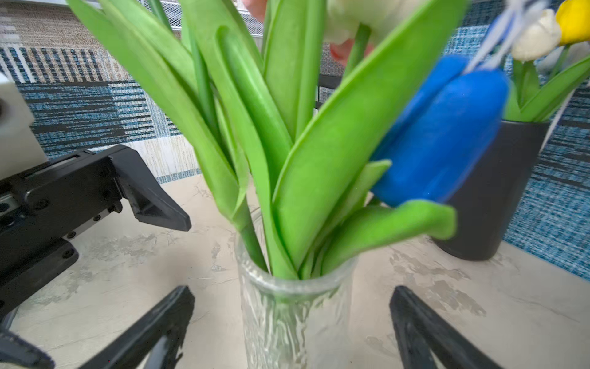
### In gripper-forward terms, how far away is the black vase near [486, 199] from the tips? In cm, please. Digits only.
19.5

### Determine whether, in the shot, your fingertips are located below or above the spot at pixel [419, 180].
below

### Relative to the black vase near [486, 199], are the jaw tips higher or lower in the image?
lower

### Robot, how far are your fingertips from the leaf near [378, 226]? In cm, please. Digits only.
5.6

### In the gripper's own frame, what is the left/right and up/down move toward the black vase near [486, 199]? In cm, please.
right 28.6, down 6.9

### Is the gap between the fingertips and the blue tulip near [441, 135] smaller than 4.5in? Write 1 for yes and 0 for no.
1

